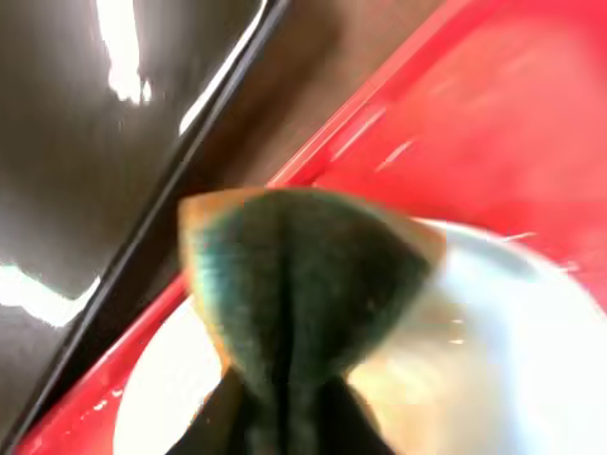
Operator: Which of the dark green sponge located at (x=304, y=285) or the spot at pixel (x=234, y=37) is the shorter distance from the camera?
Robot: The dark green sponge located at (x=304, y=285)
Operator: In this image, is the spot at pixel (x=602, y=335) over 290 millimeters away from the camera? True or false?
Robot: False
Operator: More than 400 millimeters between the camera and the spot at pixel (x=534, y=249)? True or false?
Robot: False
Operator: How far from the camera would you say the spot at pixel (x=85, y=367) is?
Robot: 157 millimeters
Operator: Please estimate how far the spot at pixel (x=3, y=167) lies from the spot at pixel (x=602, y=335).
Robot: 239 millimeters
